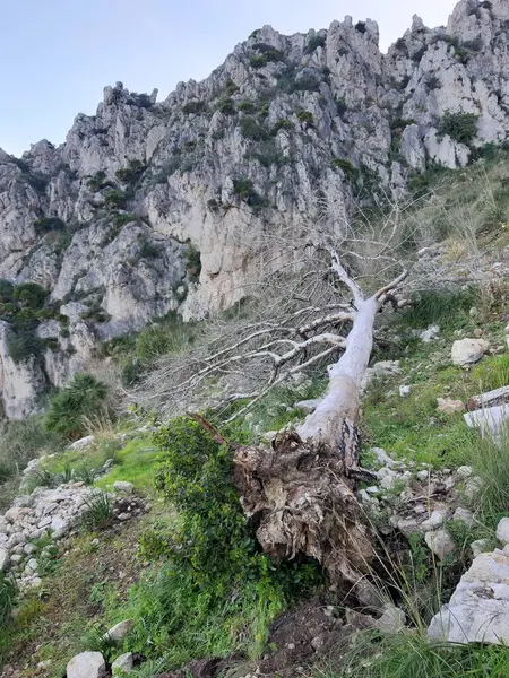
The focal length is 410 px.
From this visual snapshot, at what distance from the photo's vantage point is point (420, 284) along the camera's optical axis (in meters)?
6.93

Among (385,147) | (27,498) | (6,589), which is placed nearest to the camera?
(6,589)

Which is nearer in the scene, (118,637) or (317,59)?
(118,637)

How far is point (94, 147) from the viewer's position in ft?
116

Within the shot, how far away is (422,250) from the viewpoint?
9258 millimetres

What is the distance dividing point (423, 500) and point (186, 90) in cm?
3907

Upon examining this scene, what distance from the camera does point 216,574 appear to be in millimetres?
2297

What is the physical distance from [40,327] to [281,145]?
66.2 feet

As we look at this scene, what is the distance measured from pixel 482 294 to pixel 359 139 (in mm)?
25647

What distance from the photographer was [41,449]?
9.12 metres

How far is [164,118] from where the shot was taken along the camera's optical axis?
3559 cm

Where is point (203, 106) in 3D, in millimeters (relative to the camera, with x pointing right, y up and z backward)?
(-4021, 18159, -32406)

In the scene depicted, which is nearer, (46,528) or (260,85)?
(46,528)

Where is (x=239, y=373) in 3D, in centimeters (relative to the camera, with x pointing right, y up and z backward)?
(-21, -47, -567)

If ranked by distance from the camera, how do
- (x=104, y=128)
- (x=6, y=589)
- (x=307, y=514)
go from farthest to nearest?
(x=104, y=128) → (x=6, y=589) → (x=307, y=514)

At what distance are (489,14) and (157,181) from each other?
26.1 m

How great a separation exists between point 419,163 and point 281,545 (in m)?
28.6

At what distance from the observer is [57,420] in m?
9.41

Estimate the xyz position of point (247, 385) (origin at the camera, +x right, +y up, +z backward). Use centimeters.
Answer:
(-11, -67, -594)

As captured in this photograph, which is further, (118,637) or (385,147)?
(385,147)

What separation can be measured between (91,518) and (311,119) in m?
28.3

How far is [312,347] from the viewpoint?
6.73 metres

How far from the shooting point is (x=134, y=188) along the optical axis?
32.7 m
